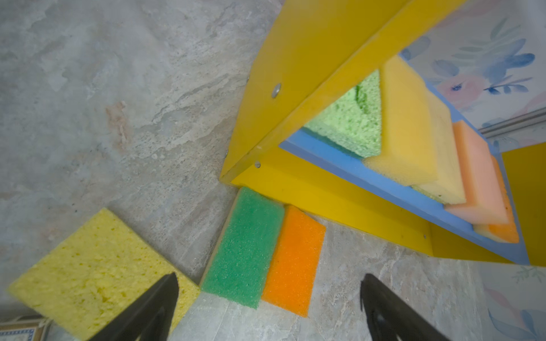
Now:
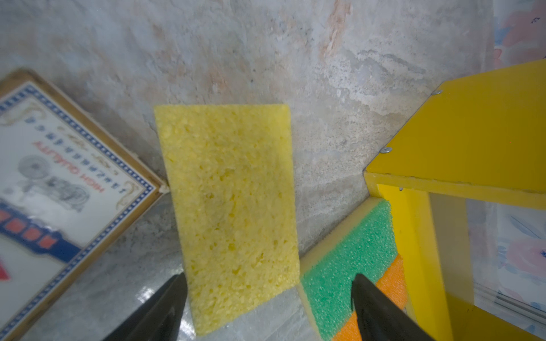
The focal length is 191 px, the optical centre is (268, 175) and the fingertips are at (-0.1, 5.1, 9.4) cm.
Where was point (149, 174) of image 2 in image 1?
[25, 324]
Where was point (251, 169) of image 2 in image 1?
[102, 264]
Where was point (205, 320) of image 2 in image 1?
out of view
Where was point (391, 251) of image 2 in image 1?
[276, 209]
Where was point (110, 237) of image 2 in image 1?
out of view
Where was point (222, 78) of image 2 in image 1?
[52, 228]
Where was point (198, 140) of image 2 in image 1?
[49, 280]
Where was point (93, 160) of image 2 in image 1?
out of view
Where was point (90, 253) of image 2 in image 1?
out of view
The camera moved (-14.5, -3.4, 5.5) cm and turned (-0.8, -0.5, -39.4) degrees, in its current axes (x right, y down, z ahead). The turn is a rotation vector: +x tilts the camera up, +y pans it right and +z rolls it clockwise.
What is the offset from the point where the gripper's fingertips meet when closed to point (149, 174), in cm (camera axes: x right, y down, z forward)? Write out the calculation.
Match in image 1: (25, 324)
Lens distortion: small
Corrected for the turn = (25, 324) rotated by (0.8, 0.5, 39.4) degrees = (-7, 135)
Disparity in x = -7 − 149 = -156 px
Pixels from centre = -7 − 268 = -275 px
Depth = (focal length × move right − pixels from centre × move ahead) / disparity = (191 × (-14.5) − (-275) × 5.5) / (-156) = (-2769.5 − (-1512.5)) / (-156) = -1257 / (-156) = 8.1 cm
Right of the camera = (x − centre x) × depth / focal length = (149 − 268) × 8.1 / 191 = -5.0 cm
Down from the camera = (y − centre y) × depth / focal length = (174 − 175) × 8.1 / 191 = 0.0 cm
From the fingertips = (right, down, depth) − fingertips = (-5.0, 0.0, 8.1) − (-0.1, 5.1, 9.4) = (-4.9, -5.1, -1.3) cm
If I closed now, would that point be between the fingertips? no
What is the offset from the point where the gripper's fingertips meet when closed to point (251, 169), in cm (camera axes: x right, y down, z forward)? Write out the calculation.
Match in image 1: (102, 264)
Lens distortion: small
Corrected for the turn = (102, 264) rotated by (0.8, 0.5, 39.4) degrees = (88, 137)
Disparity in x = 88 − 251 = -163 px
Pixels from centre = 88 − 268 = -180 px
Depth = (focal length × move right − pixels from centre × move ahead) / disparity = (191 × (-14.5) − (-180) × 5.5) / (-163) = (-2769.5 − (-990)) / (-163) = -1779.5 / (-163) = 10.9 cm
Right of the camera = (x − centre x) × depth / focal length = (251 − 268) × 10.9 / 191 = -1.0 cm
Down from the camera = (y − centre y) × depth / focal length = (169 − 175) × 10.9 / 191 = -0.3 cm
From the fingertips = (right, down, depth) − fingertips = (-1.0, -0.3, 10.9) − (-0.1, 5.1, 9.4) = (-0.9, -5.4, 1.5) cm
If I closed now, would that point be between the fingertips? no
